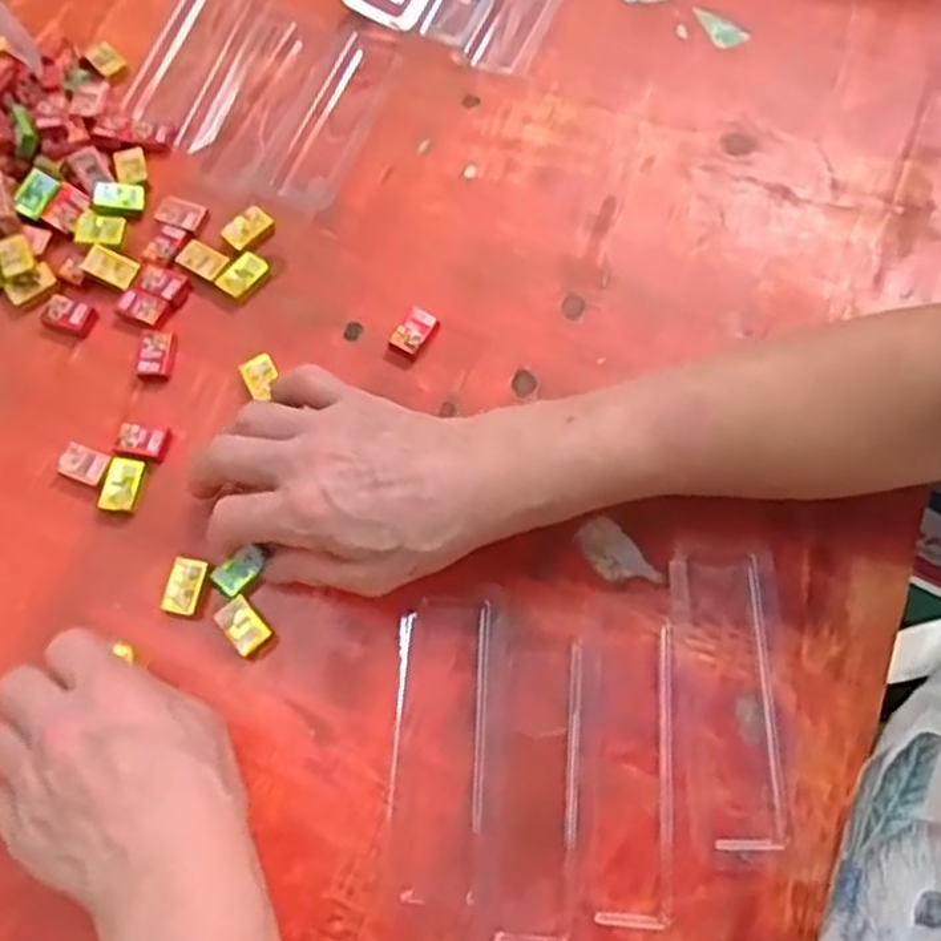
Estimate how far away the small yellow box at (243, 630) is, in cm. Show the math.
Edges: (224, 604), (262, 649)
Real size ≈ 2.7 cm
Apparent size = sqrt((262 - 224)^2 + (649 - 604)^2) = 59 px
Focal length ≈ 860 px
Distance = focal length * real size / apparent size = 860 * 2.7 / 59 = 39.4 cm
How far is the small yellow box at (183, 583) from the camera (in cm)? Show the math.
Edges: (192, 558), (175, 615)
Real size ≈ 2.8 cm
Apparent size = sqrt((192 - 175)^2 + (615 - 558)^2) = 59 px
Distance = focal length * real size / apparent size = 860 * 2.8 / 59 = 40.8 cm
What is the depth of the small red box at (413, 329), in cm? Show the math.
Edges: (427, 311), (400, 352)
Real size ≈ 2.5 cm
Apparent size = sqrt((427 - 400)^2 + (352 - 311)^2) = 49 px
Distance = focal length * real size / apparent size = 860 * 2.5 / 49 = 43.9 cm
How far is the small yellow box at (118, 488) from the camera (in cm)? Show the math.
Edges: (128, 458), (111, 512)
Real size ≈ 2.8 cm
Apparent size = sqrt((128 - 111)^2 + (512 - 458)^2) = 57 px
Distance = focal length * real size / apparent size = 860 * 2.8 / 57 = 42.2 cm
